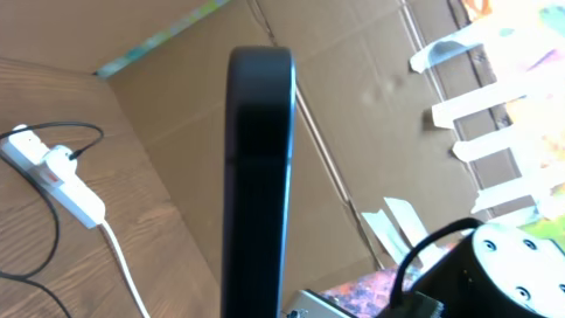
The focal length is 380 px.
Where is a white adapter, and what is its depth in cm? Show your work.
Pixel: (43, 161)
Opposite edges: (15, 133), (104, 211)
Size in the image = √((104 − 15)² + (211 − 133)²) = 118 px
Actual size ≈ 19.3 cm
Depth = focal length × actual size ÷ size in the image = 380 × 19.3 ÷ 118 = 62.2 cm
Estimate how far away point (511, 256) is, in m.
0.195
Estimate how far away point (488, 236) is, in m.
0.201
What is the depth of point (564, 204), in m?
0.936
